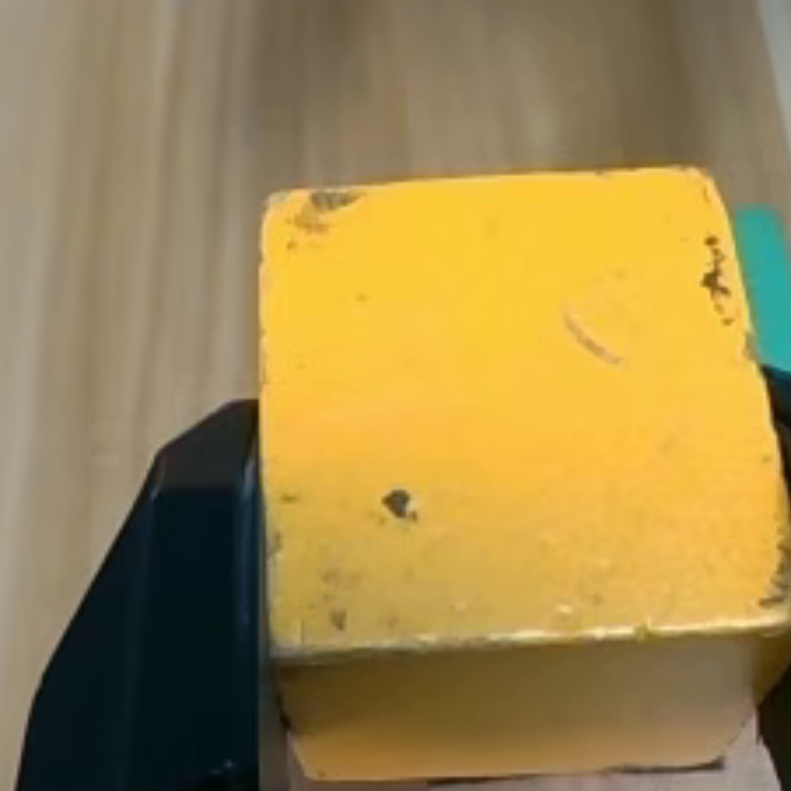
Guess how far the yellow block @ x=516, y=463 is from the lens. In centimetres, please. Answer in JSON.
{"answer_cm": 10.7}

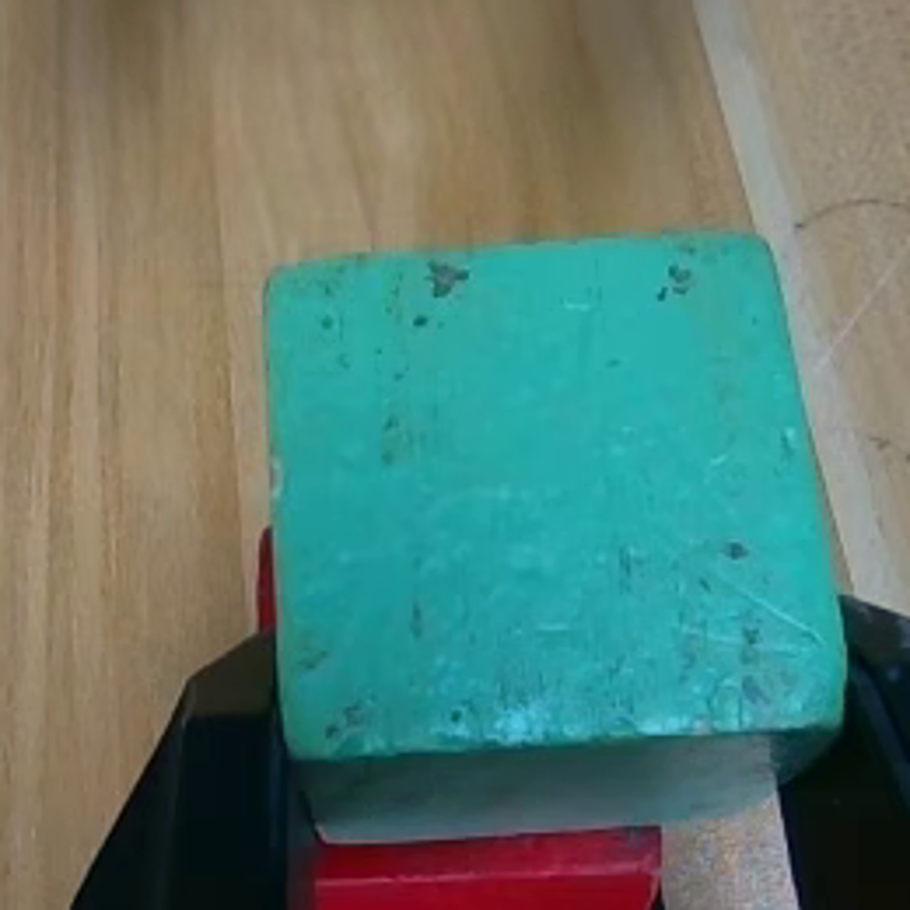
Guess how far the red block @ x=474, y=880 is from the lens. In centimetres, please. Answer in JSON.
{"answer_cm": 13.5}

